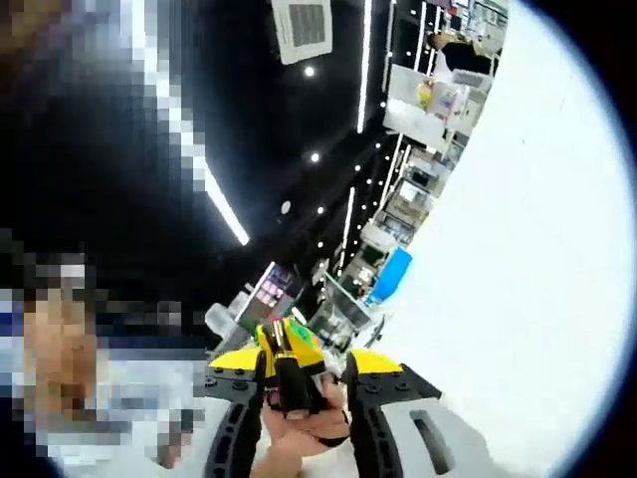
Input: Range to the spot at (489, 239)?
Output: approximately 0.24 meters
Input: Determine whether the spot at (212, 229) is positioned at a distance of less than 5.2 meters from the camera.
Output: yes
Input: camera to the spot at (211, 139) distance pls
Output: approximately 2.01 meters
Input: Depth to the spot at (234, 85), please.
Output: approximately 1.73 meters
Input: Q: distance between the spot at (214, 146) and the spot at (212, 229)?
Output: approximately 1.17 meters
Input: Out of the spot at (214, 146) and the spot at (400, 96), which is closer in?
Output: the spot at (214, 146)
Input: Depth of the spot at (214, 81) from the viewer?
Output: approximately 1.52 meters
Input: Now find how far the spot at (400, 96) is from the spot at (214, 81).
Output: approximately 3.30 meters
